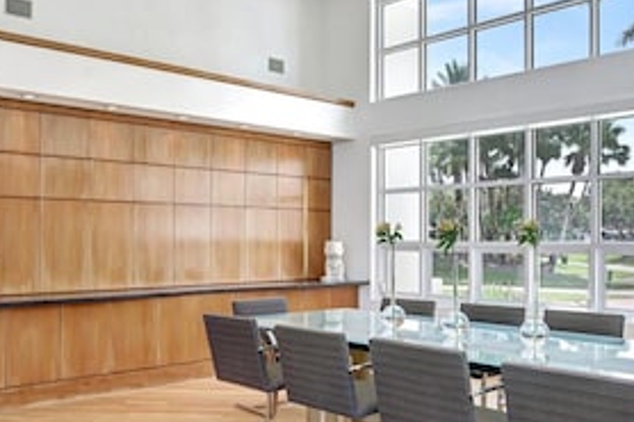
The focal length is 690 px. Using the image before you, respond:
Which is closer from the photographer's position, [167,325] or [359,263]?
[167,325]

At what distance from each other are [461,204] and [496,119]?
1093 millimetres

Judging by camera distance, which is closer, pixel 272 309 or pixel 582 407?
pixel 582 407

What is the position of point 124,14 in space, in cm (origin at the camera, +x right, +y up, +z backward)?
(-208, 209, -745)

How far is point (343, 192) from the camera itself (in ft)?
29.9

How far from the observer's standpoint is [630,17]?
22.2 feet

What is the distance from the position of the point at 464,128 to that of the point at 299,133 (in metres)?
1.98

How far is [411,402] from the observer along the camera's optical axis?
3.44 meters

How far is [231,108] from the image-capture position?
24.8ft

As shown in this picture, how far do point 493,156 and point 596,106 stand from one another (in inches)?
53.4

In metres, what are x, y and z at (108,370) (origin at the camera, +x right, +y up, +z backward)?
(-1.98, -1.52, -6.40)

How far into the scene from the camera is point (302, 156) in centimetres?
894

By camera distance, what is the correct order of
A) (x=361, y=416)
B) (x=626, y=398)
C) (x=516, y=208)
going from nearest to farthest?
(x=626, y=398), (x=361, y=416), (x=516, y=208)

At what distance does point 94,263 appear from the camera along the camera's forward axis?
686cm

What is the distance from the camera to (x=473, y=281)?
7.88 meters

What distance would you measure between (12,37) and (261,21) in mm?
3529

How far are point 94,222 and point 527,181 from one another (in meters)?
4.51

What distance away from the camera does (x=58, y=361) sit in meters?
6.05

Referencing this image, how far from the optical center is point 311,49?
930 cm

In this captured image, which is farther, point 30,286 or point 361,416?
point 30,286

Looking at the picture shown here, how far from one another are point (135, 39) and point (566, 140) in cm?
466

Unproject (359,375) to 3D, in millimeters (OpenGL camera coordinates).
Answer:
(298, -1183, -4913)

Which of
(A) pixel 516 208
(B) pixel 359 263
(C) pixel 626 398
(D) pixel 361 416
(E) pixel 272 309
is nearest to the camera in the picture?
(C) pixel 626 398
